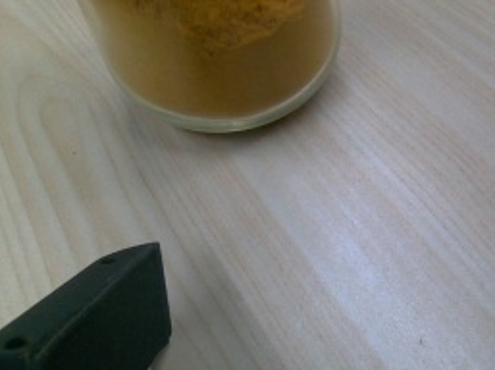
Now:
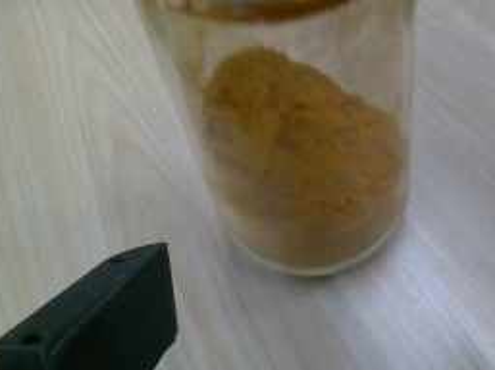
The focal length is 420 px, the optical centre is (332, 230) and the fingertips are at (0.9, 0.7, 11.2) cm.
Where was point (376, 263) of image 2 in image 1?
[306, 123]
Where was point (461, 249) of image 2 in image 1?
[408, 109]
